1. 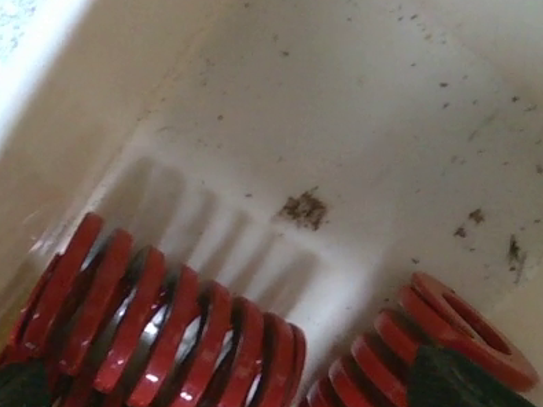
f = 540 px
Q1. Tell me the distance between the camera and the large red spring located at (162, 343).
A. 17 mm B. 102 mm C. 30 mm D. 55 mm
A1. B.

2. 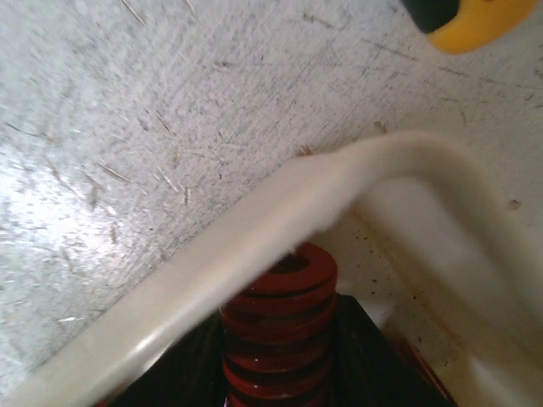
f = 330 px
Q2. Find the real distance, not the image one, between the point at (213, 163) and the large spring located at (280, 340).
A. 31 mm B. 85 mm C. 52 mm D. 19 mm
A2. C.

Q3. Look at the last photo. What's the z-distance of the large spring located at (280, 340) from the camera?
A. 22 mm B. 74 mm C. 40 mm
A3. B.

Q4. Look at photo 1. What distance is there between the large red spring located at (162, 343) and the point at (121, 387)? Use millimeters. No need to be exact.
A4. 15 mm

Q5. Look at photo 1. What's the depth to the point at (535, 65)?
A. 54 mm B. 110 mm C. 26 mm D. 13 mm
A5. B.

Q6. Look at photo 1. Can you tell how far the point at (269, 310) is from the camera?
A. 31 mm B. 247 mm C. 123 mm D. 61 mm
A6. C.

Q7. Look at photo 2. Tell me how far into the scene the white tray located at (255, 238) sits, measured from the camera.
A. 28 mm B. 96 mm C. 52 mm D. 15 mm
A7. B.

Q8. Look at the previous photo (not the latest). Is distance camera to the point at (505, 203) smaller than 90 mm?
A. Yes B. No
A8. B.

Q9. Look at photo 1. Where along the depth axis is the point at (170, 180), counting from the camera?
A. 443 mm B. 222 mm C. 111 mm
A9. C.

